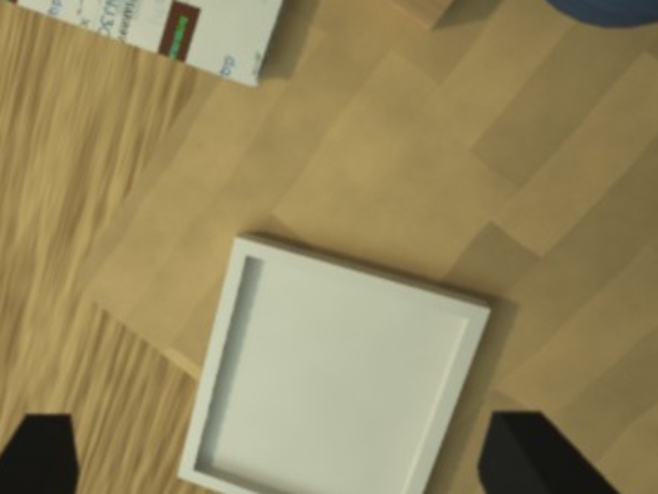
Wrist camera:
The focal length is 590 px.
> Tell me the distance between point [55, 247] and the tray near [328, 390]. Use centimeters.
15.5
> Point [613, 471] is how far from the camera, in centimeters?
30.2
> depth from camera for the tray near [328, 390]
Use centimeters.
29.5
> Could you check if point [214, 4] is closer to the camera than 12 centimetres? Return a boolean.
False
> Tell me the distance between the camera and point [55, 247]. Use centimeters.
28.5
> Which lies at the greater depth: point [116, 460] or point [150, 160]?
point [116, 460]
